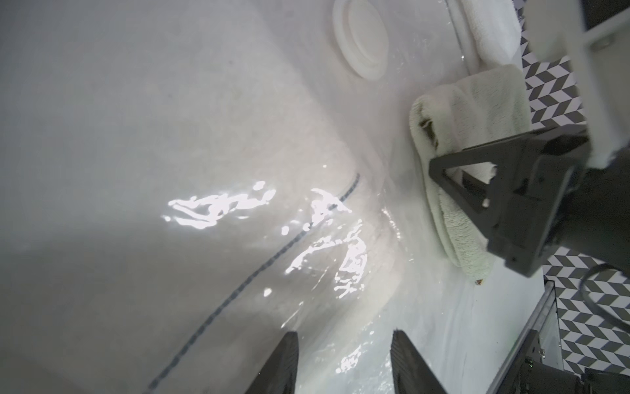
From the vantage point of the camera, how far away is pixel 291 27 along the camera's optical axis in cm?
12.0

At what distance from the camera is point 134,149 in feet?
0.23

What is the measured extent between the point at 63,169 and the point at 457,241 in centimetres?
25.2

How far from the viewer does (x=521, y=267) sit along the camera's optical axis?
12.5 centimetres

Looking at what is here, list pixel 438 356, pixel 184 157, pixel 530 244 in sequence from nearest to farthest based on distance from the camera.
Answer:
pixel 184 157, pixel 530 244, pixel 438 356

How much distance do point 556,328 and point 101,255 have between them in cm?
75.5

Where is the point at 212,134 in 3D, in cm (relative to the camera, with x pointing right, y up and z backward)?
(-3.9, 2.2, -7.7)

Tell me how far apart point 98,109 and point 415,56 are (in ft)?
0.81

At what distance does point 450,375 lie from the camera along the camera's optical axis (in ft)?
0.76

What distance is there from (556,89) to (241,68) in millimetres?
636

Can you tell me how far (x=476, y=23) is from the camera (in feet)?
0.82

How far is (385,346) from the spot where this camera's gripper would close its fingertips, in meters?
0.11

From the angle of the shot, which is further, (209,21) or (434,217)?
(434,217)

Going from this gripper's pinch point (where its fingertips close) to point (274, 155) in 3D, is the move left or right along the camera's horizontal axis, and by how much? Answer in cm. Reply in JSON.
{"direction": "left", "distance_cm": 1.9}

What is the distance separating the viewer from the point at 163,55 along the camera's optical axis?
0.07 metres

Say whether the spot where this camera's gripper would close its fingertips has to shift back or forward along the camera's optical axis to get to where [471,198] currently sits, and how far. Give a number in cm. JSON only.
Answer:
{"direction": "forward", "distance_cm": 6.2}

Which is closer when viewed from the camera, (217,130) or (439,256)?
(217,130)

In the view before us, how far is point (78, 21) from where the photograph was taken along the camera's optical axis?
65mm

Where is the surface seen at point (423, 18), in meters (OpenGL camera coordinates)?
(0.105, 0.181, -0.230)

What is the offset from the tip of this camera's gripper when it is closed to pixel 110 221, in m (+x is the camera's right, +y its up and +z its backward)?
(-0.066, 0.045, 0.027)

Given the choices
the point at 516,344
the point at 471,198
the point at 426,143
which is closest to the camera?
the point at 471,198

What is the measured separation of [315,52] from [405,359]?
15.4 cm

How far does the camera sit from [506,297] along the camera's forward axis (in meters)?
0.34

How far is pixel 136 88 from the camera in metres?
0.07

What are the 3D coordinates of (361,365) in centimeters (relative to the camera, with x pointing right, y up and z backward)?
(2.7, -11.0, -15.9)

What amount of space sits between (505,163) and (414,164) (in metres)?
0.08
